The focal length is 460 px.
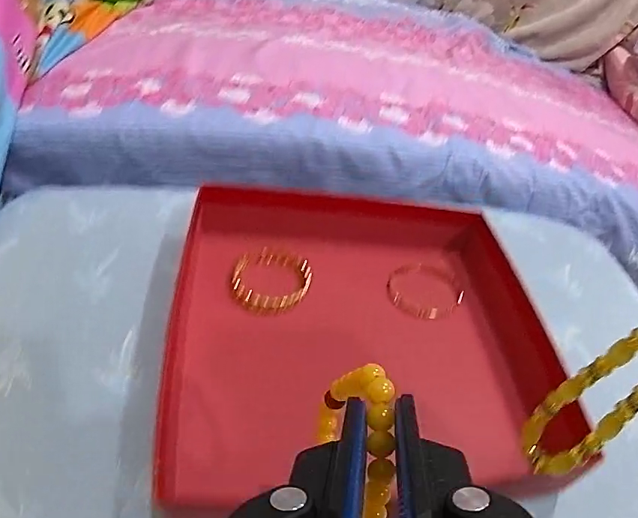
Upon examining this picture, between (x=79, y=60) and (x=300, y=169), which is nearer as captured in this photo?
(x=300, y=169)

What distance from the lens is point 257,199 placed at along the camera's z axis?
1.171 ft

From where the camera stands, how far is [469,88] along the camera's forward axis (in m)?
0.715

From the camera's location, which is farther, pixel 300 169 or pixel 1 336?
pixel 300 169

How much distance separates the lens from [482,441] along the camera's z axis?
10.42 inches

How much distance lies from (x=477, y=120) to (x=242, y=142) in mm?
340

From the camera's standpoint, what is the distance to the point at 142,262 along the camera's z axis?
1.118ft

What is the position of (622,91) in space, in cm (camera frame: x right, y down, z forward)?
(80.8, -48.1, 100.3)

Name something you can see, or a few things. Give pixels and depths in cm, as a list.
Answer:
- red tray (244, 402): 26.5 cm
- round pale-blue table (42, 364): 25.7 cm

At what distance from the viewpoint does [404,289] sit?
1.188ft

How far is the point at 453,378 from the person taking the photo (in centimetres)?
30.1

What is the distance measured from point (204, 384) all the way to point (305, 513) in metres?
0.213

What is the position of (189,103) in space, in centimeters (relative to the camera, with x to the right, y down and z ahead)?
(-14.4, -16.9, 47.1)

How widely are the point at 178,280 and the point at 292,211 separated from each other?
0.128 metres

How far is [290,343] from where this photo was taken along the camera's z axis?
1.001 feet

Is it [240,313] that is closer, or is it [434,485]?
[434,485]

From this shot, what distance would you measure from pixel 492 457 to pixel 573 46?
4.029 ft

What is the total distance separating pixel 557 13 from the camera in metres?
1.019
